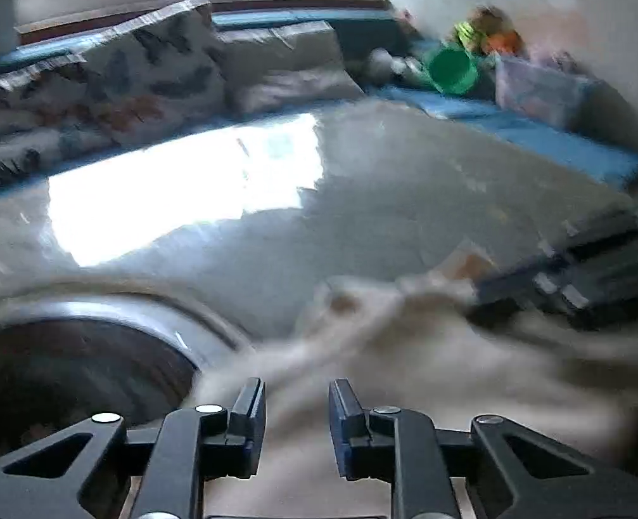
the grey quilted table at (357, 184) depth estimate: 44.0 centimetres
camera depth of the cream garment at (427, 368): 21.4 centimetres
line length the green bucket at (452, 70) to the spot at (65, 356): 220.8 centimetres
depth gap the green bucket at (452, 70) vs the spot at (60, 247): 172.9 centimetres
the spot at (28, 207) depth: 39.7 centimetres
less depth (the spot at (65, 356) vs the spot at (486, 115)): the spot at (65, 356)
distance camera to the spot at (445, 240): 36.1 centimetres
